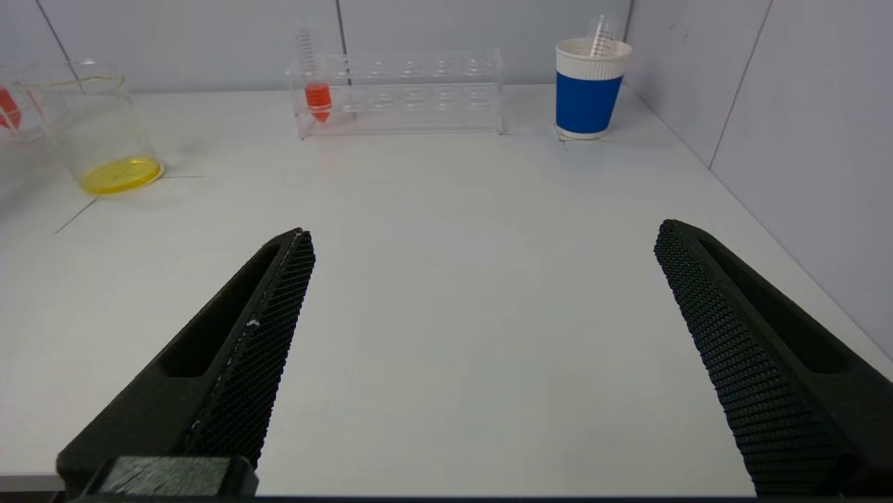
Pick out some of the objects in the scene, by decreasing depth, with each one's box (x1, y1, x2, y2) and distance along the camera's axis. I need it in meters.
- clear plastic tube: [587, 14, 615, 57]; 0.617 m
- clear test tube rack: [287, 49, 503, 140]; 0.603 m
- clear plastic tube: [297, 23, 332, 123]; 0.509 m
- blue paper cup: [556, 38, 631, 140]; 0.462 m
- clear plastic cup: [14, 61, 163, 195]; 0.388 m

